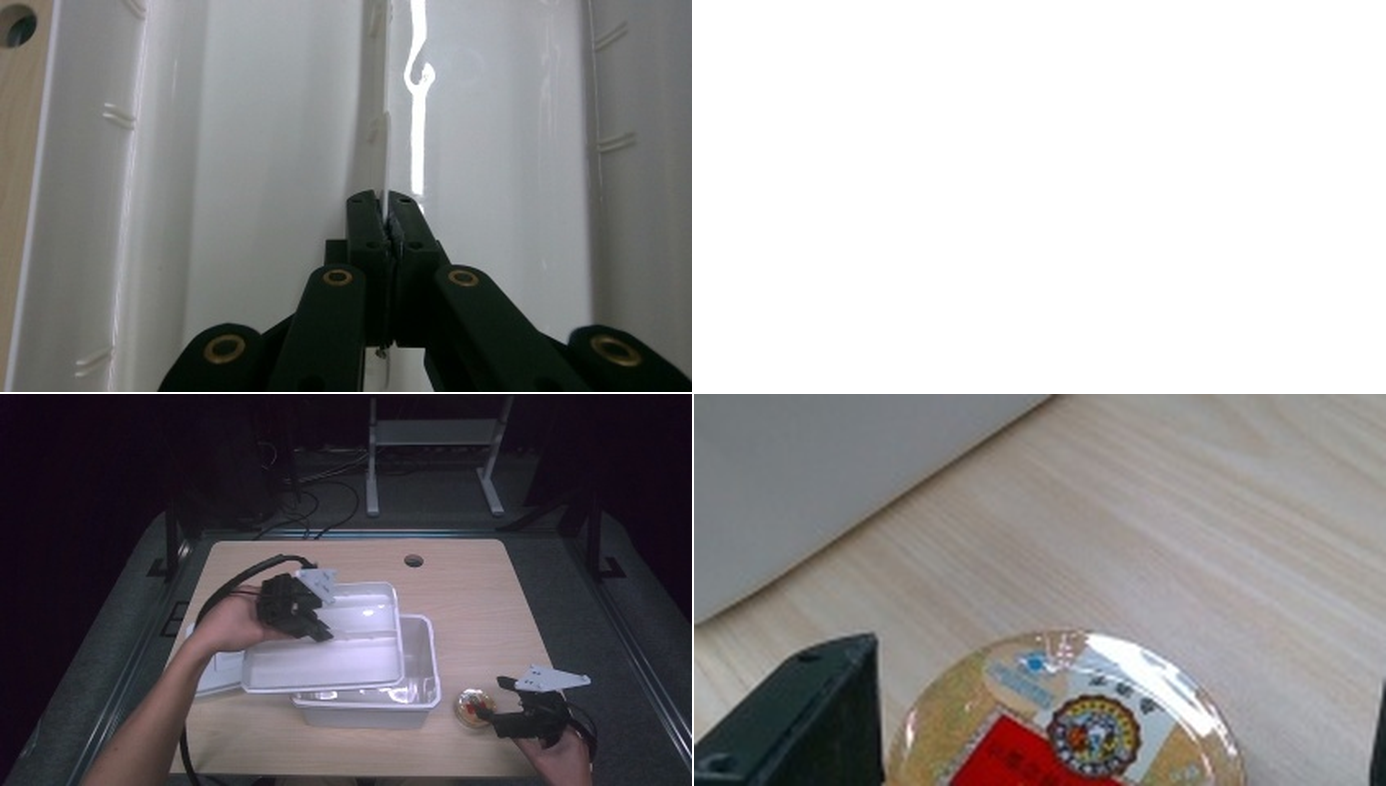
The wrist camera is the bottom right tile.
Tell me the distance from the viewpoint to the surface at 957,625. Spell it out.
nineteen centimetres
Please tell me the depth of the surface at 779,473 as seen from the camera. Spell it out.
seventeen centimetres
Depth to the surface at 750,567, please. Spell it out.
eighteen centimetres
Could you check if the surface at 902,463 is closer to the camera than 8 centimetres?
nope
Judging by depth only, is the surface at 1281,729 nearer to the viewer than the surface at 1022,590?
yep
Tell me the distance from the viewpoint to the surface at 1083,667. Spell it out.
fifteen centimetres
